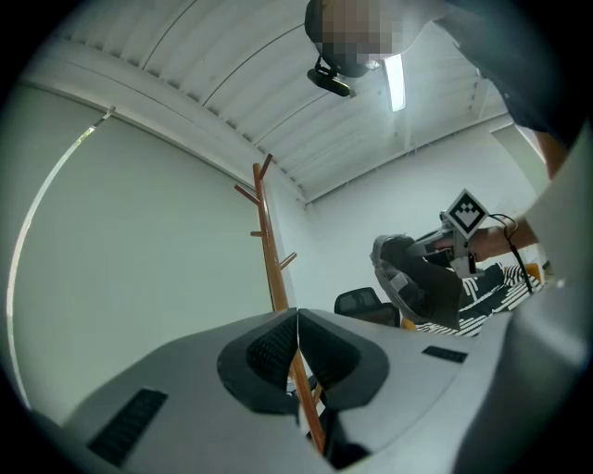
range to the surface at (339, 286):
2133 millimetres
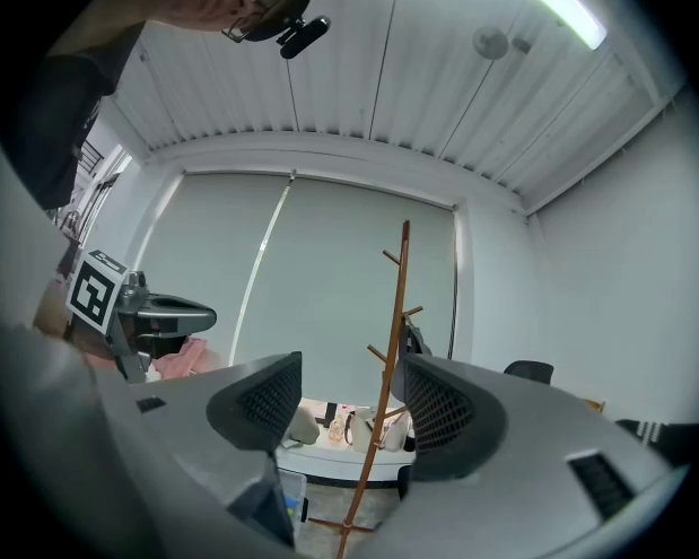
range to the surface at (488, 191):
1505 millimetres
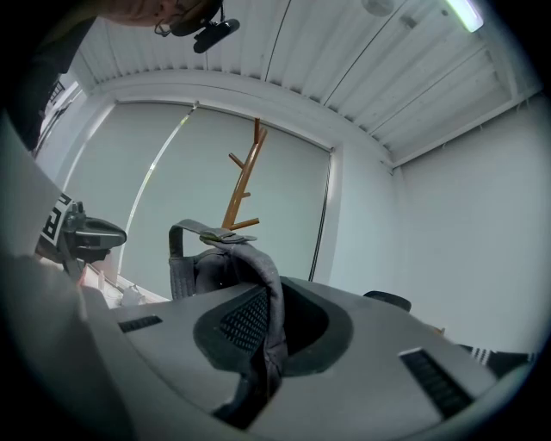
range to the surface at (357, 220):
1225 millimetres
